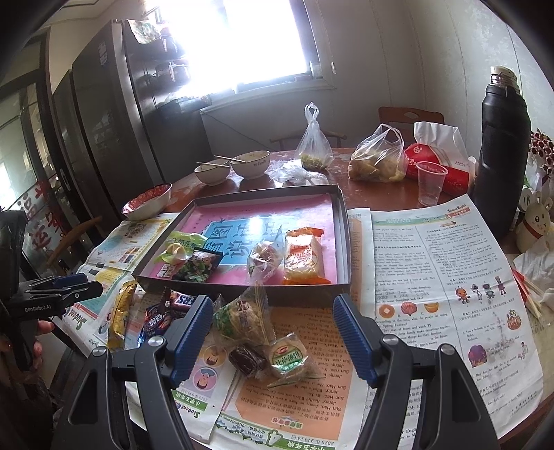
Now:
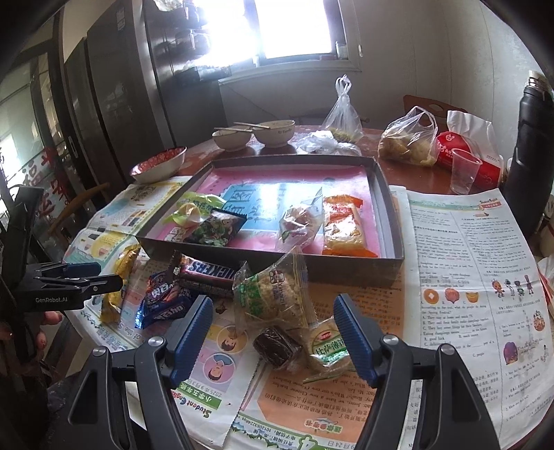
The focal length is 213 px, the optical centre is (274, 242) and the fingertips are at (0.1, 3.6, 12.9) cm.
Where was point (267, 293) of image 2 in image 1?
[235, 319]
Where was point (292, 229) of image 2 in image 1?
[256, 265]
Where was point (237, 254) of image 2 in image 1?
[214, 288]
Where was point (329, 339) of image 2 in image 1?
[285, 352]
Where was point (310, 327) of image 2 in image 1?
[270, 344]
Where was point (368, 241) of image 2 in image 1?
[325, 268]
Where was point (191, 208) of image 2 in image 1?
[177, 247]
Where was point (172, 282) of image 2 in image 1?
[164, 313]
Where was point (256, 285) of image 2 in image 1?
[227, 312]
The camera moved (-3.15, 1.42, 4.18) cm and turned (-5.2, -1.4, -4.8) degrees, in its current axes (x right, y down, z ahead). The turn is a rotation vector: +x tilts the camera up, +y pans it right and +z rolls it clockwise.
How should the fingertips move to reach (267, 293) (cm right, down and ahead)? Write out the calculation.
Match in image 1: (235, 319)
Lens distortion: too large to triangulate
Depth by eye ≈ 15.1 cm
Right of the camera = (x - centre x) * depth / focal length = (267 - 274) * 15.1 / 213 = -0.5 cm
Down from the camera = (y - centre y) * depth / focal length = (293 - 242) * 15.1 / 213 = 3.6 cm
Offset = (right, down, depth) - fingertips = (-0.5, 3.6, 15.1) - (0.1, 3.6, 12.9) = (-0.6, 0.0, 2.2) cm
Is that point where the fingertips would close? no
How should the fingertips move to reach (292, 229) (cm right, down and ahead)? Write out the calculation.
Match in image 1: (256, 265)
Lens distortion: small
Corrected for the turn = (256, 265) rotated by (5.2, 1.4, 4.8) degrees = (260, 244)
Disparity in x = 260 - 292 = -32 px
Pixels from centre = 260 - 274 = -14 px
Depth = (focal length * move right - pixels from centre * move ahead) / disparity = (213 * (-3.15) - (-14) * 4.18) / (-32) = (-670.95 - (-58.52)) / (-32) = -612.43 / (-32) = 19.1 cm
Right of the camera = (x - centre x) * depth / focal length = (292 - 274) * 19.1 / 213 = 1.6 cm
Down from the camera = (y - centre y) * depth / focal length = (229 - 242) * 19.1 / 213 = -1.2 cm
Offset = (right, down, depth) - fingertips = (1.6, -1.2, 19.1) - (0.1, 3.6, 12.9) = (1.5, -4.8, 6.2) cm
Is that point where the fingertips would close? no
